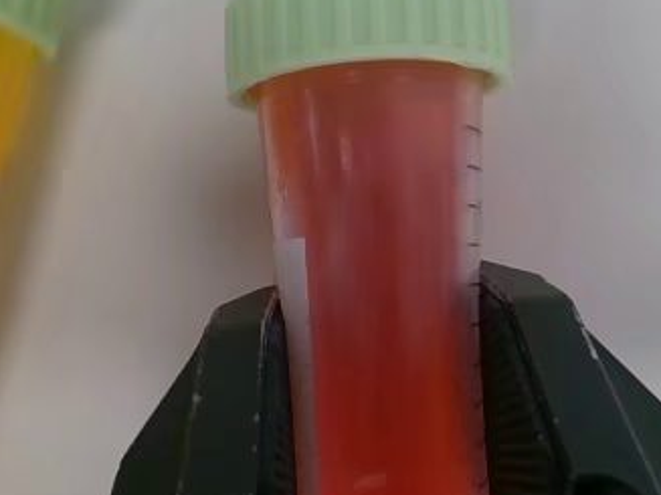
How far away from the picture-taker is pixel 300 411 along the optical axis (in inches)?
3.44

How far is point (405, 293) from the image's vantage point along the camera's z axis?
0.083 meters

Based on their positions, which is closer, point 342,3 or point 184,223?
point 342,3

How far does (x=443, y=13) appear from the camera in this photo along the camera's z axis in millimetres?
82

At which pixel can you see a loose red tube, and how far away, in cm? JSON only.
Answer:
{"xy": [372, 229], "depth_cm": 8.2}

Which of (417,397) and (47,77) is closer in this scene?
(417,397)

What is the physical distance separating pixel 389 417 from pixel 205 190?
0.044 metres

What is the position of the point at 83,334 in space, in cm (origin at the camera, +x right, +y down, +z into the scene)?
(-3.5, 1.2, 11.1)

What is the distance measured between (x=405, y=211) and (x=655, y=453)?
0.033 m

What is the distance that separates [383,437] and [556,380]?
0.064 ft

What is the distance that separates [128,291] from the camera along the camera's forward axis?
0.111 metres

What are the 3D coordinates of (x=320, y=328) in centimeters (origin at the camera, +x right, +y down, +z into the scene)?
(-0.1, 0.9, 8.5)

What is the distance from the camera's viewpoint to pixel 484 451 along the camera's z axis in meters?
0.088

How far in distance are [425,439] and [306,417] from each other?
0.013 metres

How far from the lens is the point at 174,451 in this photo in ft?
0.226

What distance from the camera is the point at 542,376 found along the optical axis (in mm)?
75

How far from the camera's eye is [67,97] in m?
0.109
